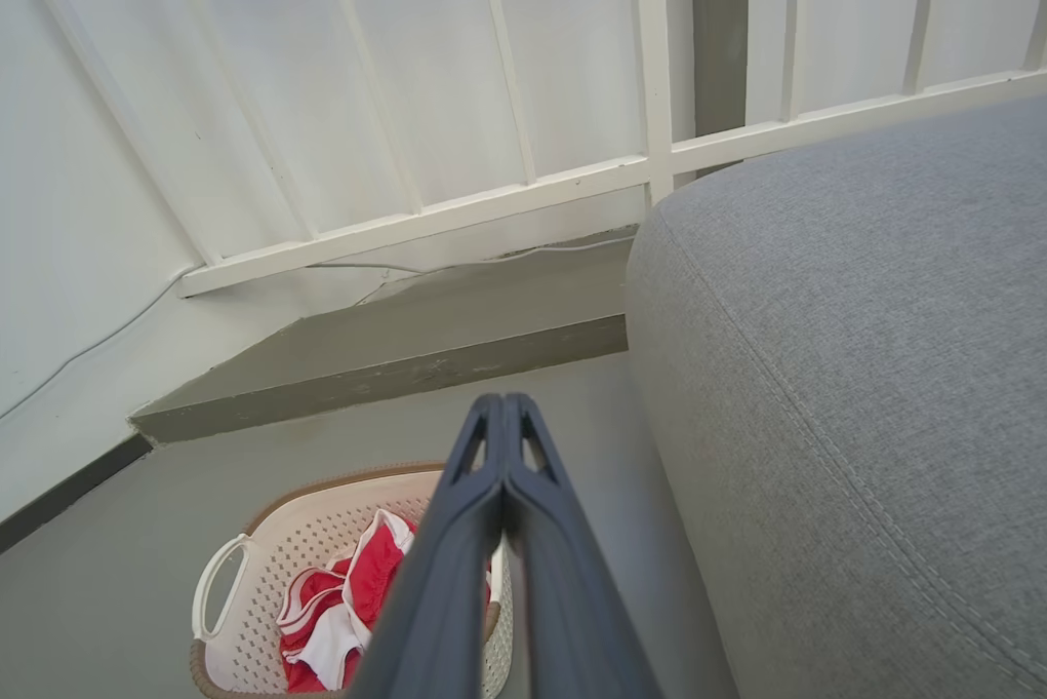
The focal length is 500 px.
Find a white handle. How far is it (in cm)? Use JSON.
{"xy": [237, 542], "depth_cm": 50.9}
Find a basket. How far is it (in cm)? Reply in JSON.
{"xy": [315, 521], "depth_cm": 56.9}
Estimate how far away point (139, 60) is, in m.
0.765
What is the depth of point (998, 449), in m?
0.183
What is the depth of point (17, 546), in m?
0.824
